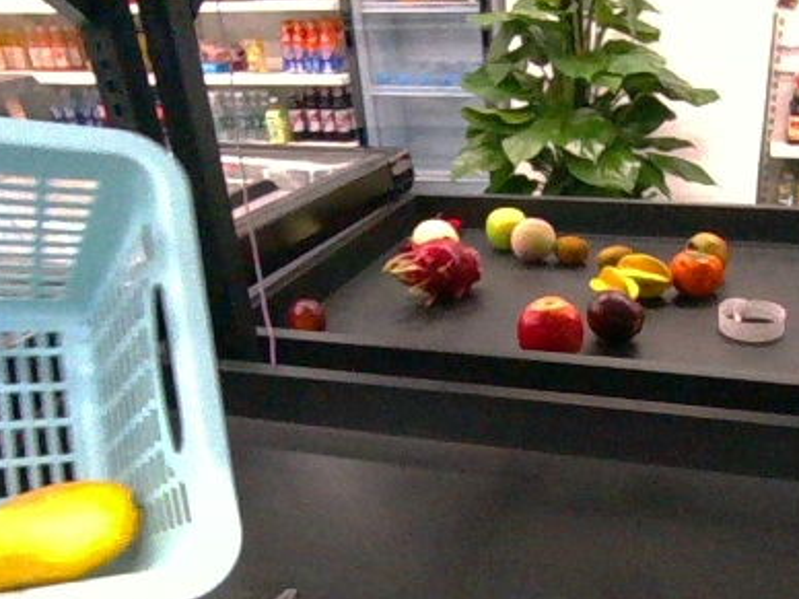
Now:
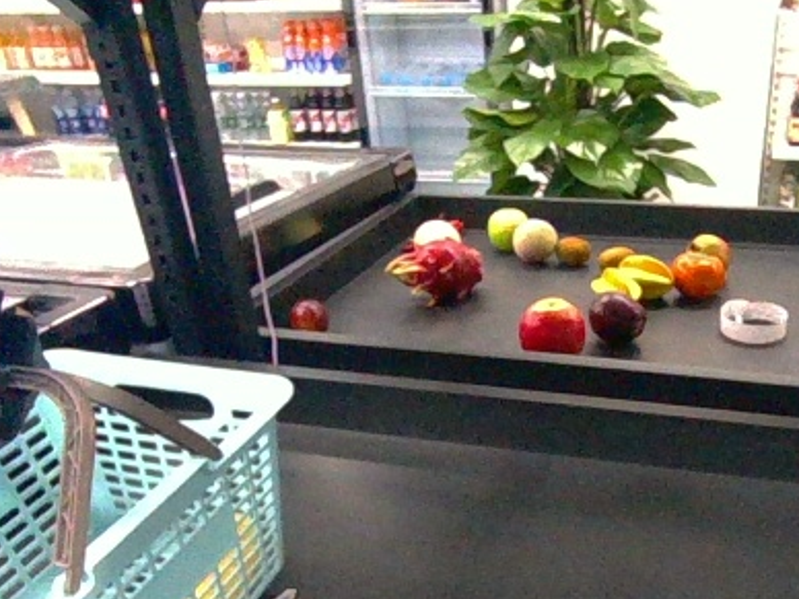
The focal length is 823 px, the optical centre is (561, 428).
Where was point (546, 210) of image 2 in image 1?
[545, 209]
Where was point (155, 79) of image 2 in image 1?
[152, 79]
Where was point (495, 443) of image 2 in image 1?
[493, 442]
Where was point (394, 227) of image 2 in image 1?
[392, 226]
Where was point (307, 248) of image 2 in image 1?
[305, 247]
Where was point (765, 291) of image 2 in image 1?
[762, 289]
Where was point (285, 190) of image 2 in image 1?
[282, 190]
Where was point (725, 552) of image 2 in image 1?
[724, 550]
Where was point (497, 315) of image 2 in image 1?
[495, 315]
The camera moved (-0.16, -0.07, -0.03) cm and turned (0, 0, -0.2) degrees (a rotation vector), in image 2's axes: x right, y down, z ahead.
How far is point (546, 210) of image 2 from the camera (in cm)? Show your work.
In image 1: (545, 209)
Lens distortion: small
Corrected for the turn = (545, 209) rotated by (0, 0, 0.2) degrees = (546, 209)
Parallax in y = 209 − 210 = -1 px, too small to triangulate
Depth ≈ 163.5 cm
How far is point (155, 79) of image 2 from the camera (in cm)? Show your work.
In image 1: (152, 79)
Lens distortion: small
Corrected for the turn = (152, 79) rotated by (0, 0, 0.2) degrees = (153, 78)
Parallax in x = 153 − 155 = -2 px, too small to triangulate
Depth ≈ 92.9 cm
